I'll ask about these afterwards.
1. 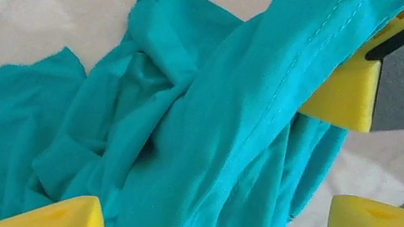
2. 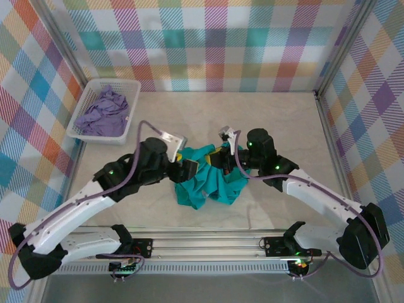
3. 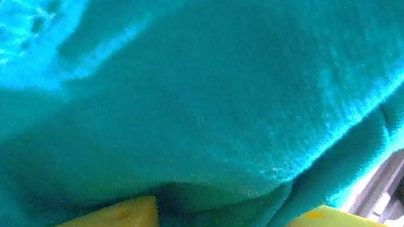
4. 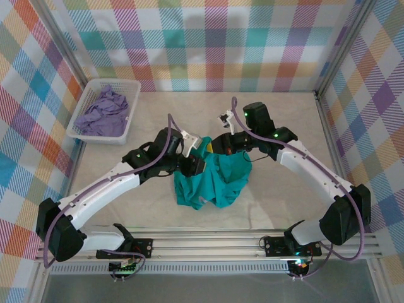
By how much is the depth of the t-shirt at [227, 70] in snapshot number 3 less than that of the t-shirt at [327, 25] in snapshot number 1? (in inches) 1.5 inches
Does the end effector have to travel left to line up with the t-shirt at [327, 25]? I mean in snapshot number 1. nope
